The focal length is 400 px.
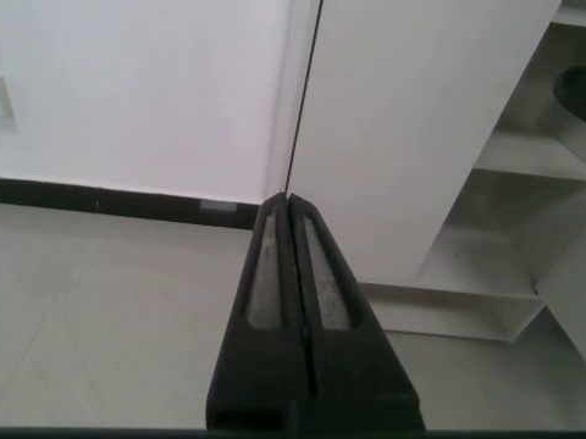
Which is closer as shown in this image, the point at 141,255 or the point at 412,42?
the point at 412,42

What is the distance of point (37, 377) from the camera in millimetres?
483

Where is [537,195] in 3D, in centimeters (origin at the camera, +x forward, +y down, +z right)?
(63.1, -3.6, 36.7)

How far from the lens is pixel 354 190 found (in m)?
0.469

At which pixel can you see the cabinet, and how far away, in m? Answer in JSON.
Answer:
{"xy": [415, 134], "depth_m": 0.432}

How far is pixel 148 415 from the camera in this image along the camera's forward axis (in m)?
0.480

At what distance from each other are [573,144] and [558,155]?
0.029m

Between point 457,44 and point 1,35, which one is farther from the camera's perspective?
point 1,35

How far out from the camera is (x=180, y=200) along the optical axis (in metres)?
0.704

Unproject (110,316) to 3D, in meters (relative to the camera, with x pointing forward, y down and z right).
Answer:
(0.566, 0.146, -0.275)

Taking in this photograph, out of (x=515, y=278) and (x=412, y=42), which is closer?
(x=412, y=42)

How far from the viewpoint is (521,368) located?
0.668 meters

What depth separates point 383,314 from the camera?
2.197 feet

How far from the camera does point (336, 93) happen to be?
39.6cm

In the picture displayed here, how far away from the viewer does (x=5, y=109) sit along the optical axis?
0.582 meters

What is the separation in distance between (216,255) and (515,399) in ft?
1.713

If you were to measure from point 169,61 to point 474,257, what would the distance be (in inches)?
22.07

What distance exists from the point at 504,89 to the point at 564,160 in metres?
0.225
